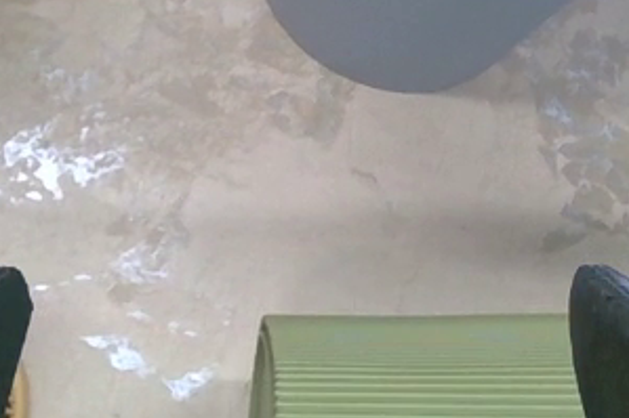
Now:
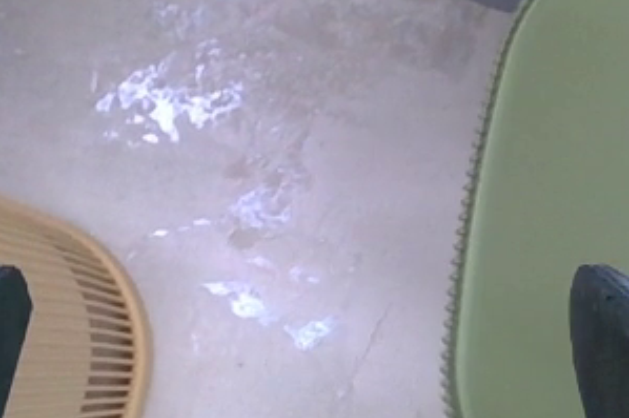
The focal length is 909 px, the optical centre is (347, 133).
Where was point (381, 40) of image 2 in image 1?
[258, 109]
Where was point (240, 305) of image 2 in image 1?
[118, 358]
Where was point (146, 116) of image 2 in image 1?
[30, 174]
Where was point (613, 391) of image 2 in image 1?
on the gripper
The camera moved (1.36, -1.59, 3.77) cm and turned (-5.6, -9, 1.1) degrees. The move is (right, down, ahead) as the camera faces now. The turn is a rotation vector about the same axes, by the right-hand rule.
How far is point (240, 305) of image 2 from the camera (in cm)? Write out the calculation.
Match in image 1: (118, 358)
Lens distortion: small
With the camera's turn undone = (118, 358) rotated by (5.6, 9, -1.1) degrees = (271, 264)
Shift in y = 264 - 305 = -41 px
Pixels from centre = 264 - 133 = 131 px
Depth = (focal length * move down - pixels from centre * move ahead) / shift = (909 * (-1.59) - 131 * 3.77) / (-41) = (-1445.31 - 493.87) / (-41) = -1939.18 / (-41) = 47.3 cm
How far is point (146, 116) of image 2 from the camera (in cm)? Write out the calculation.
Match in image 1: (30, 174)
Lens distortion: small
With the camera's turn undone = (30, 174) rotated by (5.6, 9, -1.1) degrees = (183, 90)
Shift in x = 183 - 146 = 37 px
Pixels from centre = 183 - 347 = -164 px
Depth = (focal length * move right - pixels from centre * move ahead) / shift = (909 * 1.36 - (-164) * 3.77) / 37 = (1236.24 - (-618.28)) / 37 = 1854.52 / 37 = 50.1 cm
